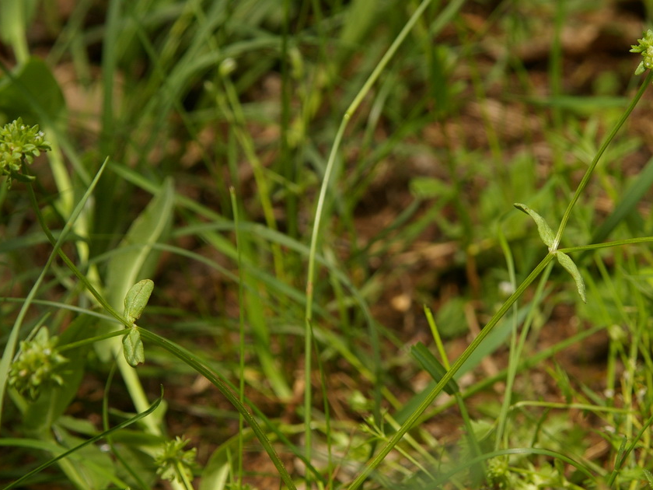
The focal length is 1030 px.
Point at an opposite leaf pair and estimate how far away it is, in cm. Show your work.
Pixel: (554, 248)
Edge pixels: (522, 204), (584, 301)
Apparent span = sqrt((584 - 522)**2 + (301 - 204)**2) = 115 px
Actual span ~ 2.5 cm
Depth = focal length * actual span / apparent span = 1030 * 2.5 / 115 = 22.4 cm
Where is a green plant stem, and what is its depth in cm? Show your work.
Pixel: (598, 158)
Edge pixels: (549, 249), (649, 71)
Apparent span = sqrt((649 - 549)**2 + (249 - 71)**2) = 204 px
Actual span ~ 4.3 cm
Depth = focal length * actual span / apparent span = 1030 * 4.3 / 204 = 21.7 cm
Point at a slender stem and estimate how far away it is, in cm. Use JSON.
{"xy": [434, 392], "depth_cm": 22.6}
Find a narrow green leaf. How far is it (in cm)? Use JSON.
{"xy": [645, 180], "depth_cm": 29.2}
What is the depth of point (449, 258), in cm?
38.5
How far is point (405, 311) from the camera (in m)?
0.373
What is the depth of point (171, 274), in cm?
38.3
